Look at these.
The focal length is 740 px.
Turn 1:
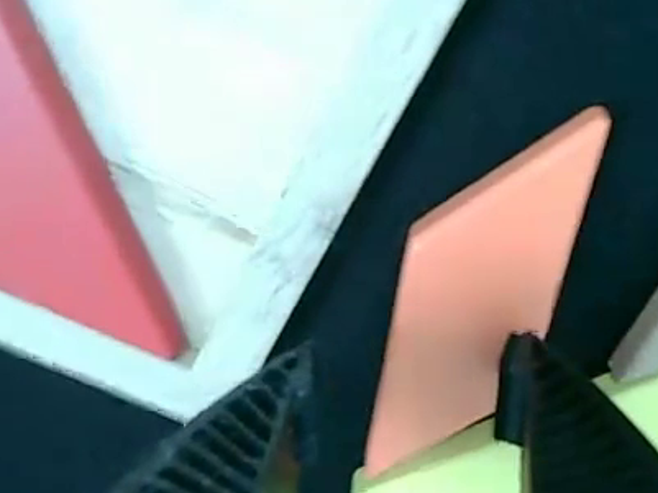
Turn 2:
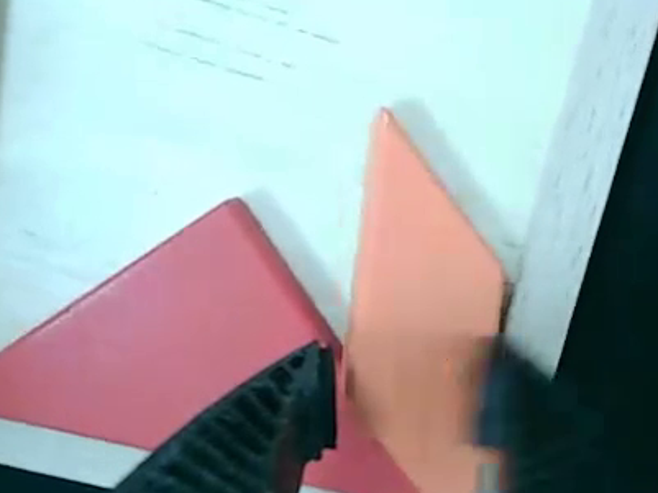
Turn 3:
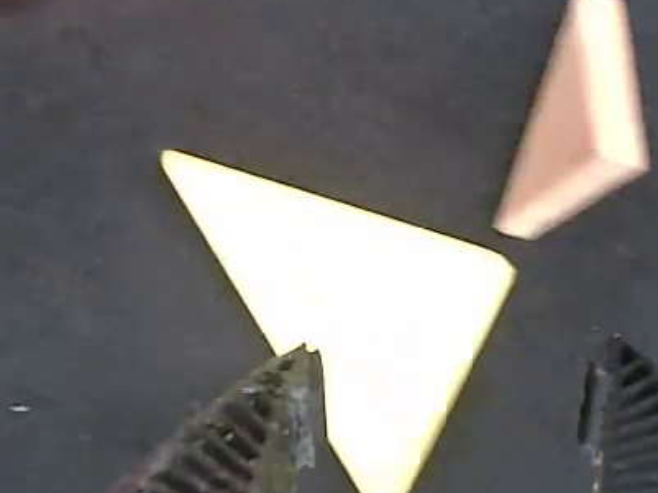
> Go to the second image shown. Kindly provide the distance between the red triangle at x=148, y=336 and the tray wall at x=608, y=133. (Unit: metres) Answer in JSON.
{"result_m": 0.093}
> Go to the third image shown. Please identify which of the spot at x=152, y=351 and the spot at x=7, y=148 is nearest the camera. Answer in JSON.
{"result": "spot at x=7, y=148"}
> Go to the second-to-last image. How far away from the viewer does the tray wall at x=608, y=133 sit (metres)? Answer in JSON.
{"result_m": 0.131}
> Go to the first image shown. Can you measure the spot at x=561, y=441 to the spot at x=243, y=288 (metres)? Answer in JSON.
{"result_m": 0.058}
